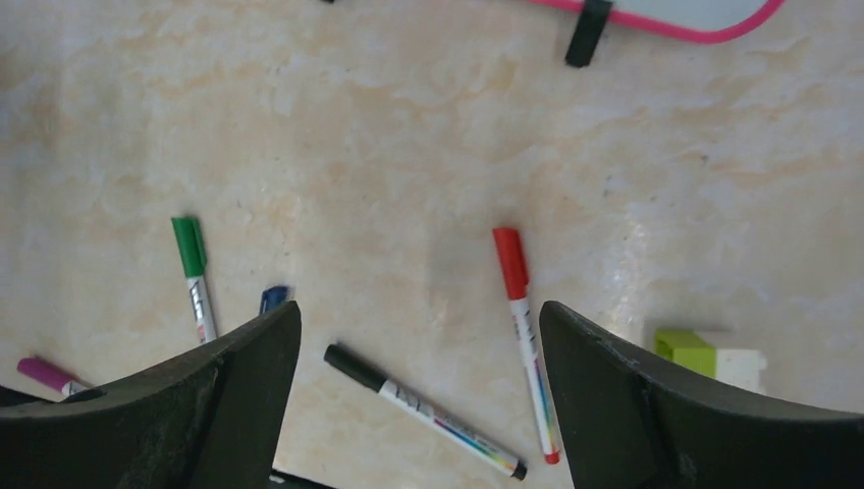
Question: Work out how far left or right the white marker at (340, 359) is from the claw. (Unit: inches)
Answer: It comes to 2.1 in to the left.

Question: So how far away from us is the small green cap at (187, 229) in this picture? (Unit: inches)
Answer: It's roughly 11.6 in from the lens.

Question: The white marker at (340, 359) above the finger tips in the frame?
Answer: No.

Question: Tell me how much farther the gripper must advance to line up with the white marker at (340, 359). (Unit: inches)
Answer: I'd say 1.8 in.

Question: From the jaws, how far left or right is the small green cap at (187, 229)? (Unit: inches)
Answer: Around 6.3 in to the left.

